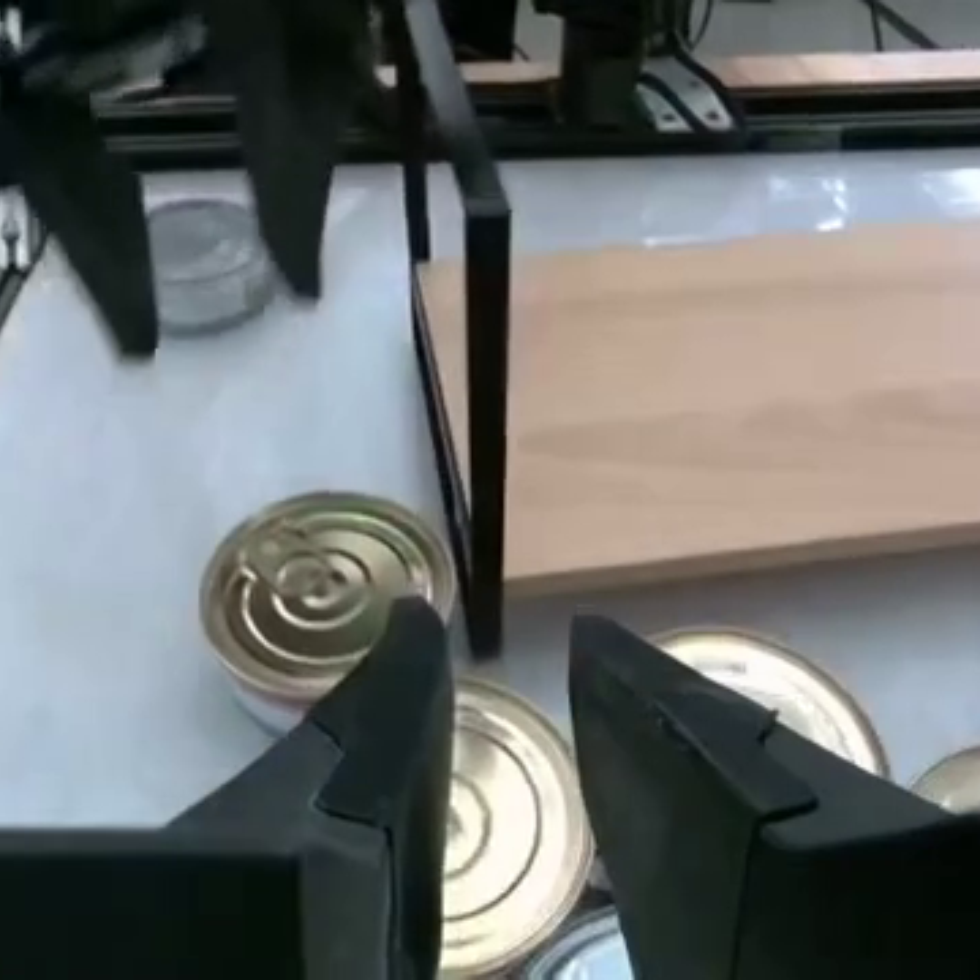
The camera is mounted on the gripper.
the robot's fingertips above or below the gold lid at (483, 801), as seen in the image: above
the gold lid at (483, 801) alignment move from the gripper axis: right by 0.1 in and down by 4.2 in
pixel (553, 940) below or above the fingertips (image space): below
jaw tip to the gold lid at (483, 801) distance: 5.7 in
